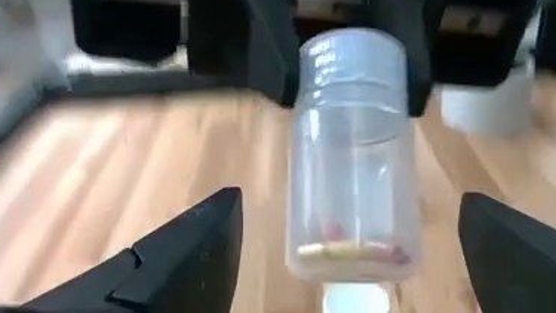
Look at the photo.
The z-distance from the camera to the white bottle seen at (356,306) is 255 mm.
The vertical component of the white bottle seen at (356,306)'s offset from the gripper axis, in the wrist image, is 118 mm down.
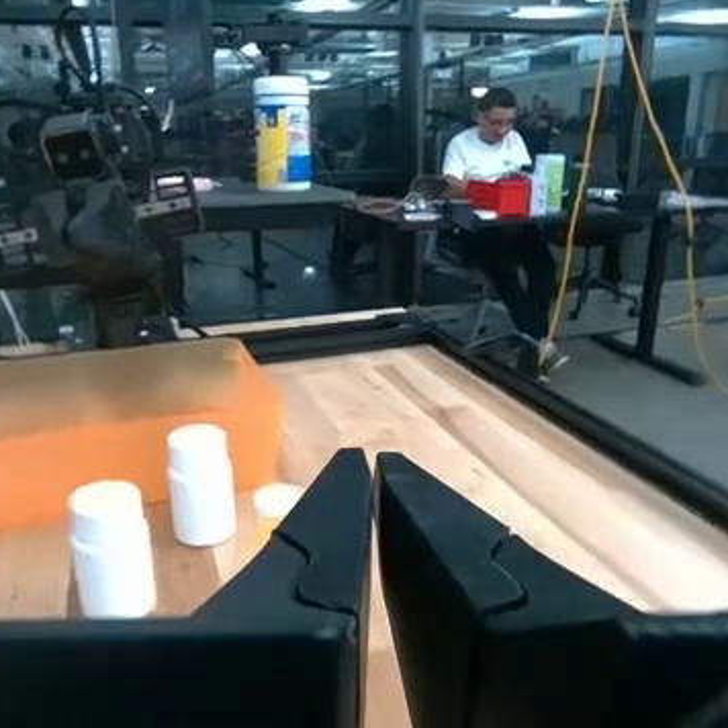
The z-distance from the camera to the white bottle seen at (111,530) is 342 mm.
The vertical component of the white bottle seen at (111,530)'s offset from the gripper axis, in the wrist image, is 146 mm down.
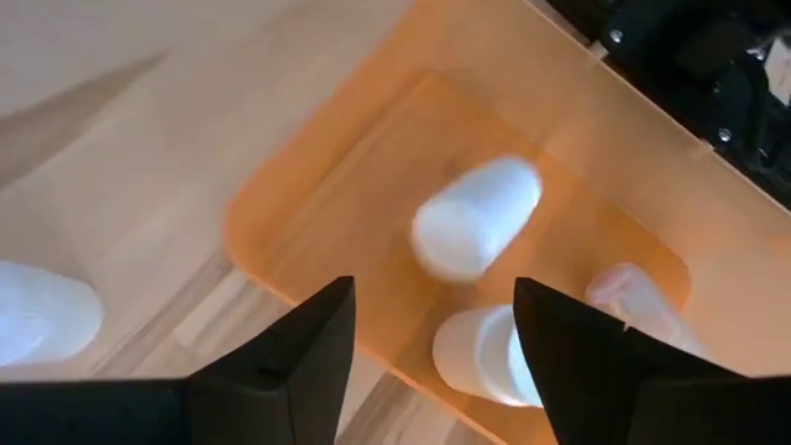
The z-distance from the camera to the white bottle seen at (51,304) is 131 mm.
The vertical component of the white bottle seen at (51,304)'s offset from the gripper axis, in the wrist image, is 15 mm down.
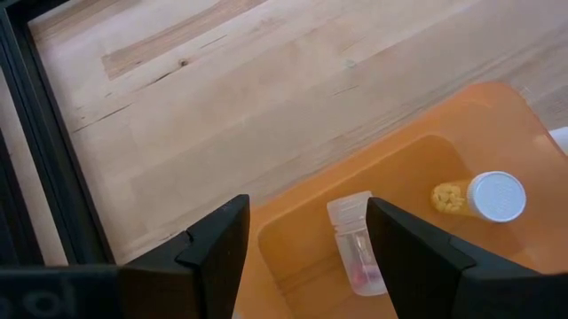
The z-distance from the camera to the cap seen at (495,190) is 149 mm.
